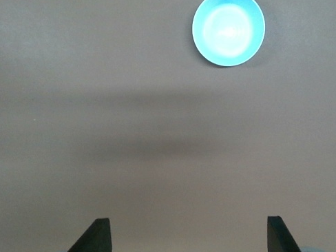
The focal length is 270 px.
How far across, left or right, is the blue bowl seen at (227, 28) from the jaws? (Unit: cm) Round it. 5 centimetres right
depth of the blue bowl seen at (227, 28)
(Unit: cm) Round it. 48 centimetres
